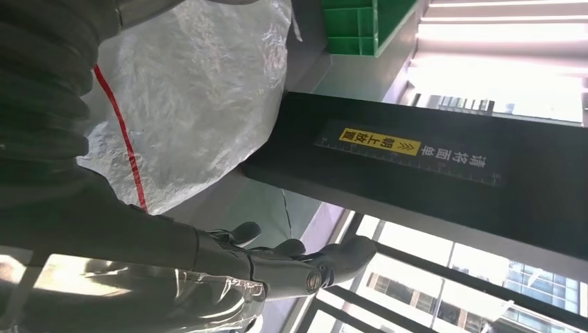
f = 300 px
1. The point at [259, 217] — depth in centimeters? A rough figure will do.
42
2. Depth to the point at [232, 220], please. I need it in centimeters. A rough figure will do.
36
